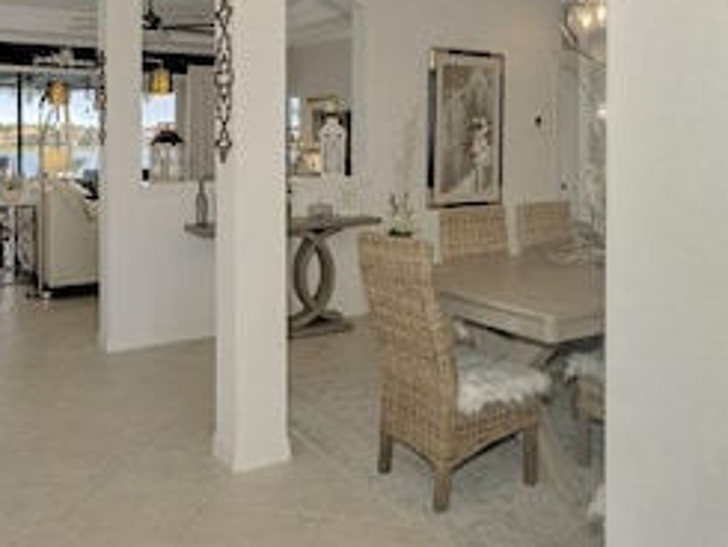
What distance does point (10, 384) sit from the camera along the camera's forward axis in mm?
4234

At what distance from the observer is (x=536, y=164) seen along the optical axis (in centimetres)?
663

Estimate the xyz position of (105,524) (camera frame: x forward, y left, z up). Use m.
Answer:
(2.80, 0.93, -0.85)

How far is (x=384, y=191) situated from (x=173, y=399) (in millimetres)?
2532

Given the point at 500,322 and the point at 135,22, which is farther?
the point at 135,22

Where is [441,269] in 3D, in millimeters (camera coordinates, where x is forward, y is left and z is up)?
(3583, -348, 55)

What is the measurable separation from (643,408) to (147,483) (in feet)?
7.20

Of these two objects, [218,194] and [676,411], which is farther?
[218,194]

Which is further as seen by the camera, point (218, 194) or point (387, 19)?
point (387, 19)

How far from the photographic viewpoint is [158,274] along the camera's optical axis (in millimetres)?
4984

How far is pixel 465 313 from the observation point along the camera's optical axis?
310 centimetres

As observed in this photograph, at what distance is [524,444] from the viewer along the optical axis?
318 centimetres

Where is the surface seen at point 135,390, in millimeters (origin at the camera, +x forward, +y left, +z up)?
(4162, 1253, -592)

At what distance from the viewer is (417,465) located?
3369 millimetres

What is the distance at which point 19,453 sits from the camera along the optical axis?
3358mm

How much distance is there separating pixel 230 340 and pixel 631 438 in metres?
1.96

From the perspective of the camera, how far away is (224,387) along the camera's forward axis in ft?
10.7

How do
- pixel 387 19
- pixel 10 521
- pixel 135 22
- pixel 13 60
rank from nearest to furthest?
1. pixel 10 521
2. pixel 135 22
3. pixel 387 19
4. pixel 13 60

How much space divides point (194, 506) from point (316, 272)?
121 inches

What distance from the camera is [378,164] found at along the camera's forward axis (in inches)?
229

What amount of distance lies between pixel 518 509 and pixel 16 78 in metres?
9.43

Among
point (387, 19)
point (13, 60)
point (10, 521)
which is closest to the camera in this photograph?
point (10, 521)

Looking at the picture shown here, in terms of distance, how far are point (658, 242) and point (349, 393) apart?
9.65ft
